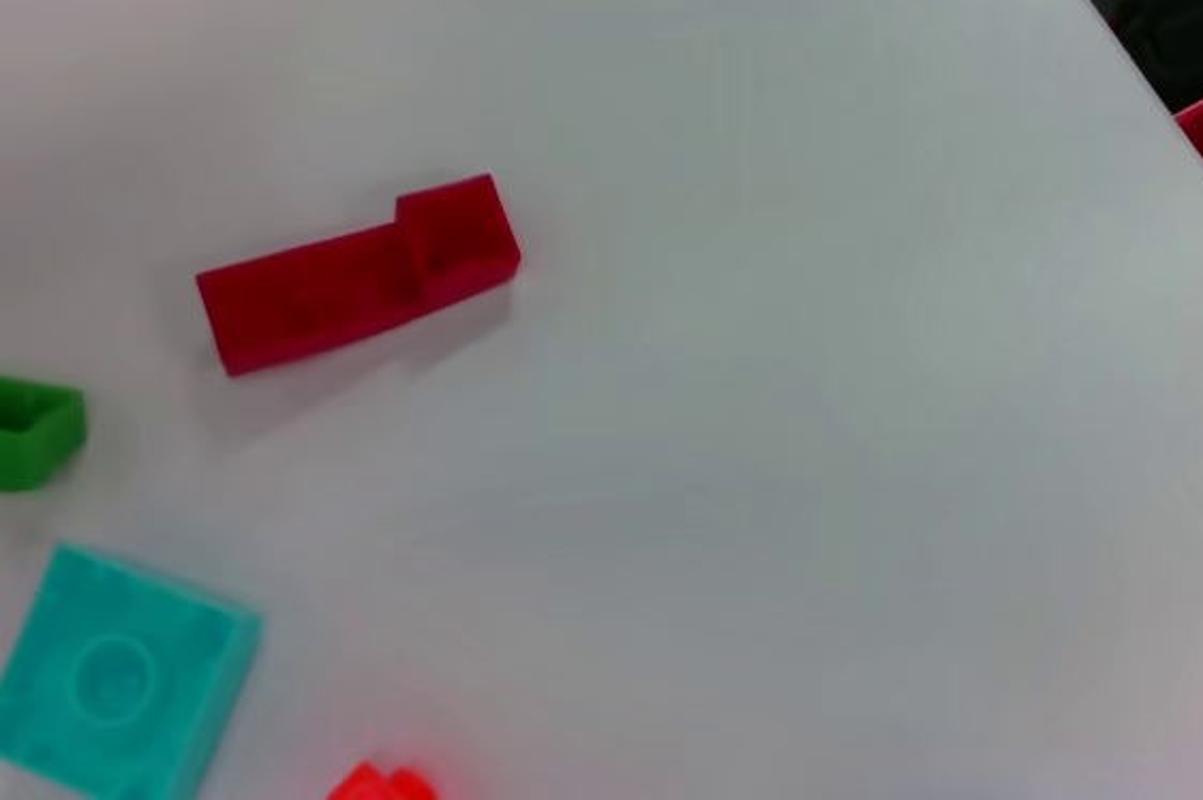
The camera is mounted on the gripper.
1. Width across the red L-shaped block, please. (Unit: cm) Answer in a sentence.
The physical width of the red L-shaped block comes out to 1.7cm.
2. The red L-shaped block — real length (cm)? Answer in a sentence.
At full length, the red L-shaped block measures close to 4.9cm.
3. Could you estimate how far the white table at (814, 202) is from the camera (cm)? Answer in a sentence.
In this image, the depth of the white table is roughly 21.3cm.
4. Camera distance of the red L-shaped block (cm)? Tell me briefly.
The red L-shaped block sits 20.9cm from the camera.
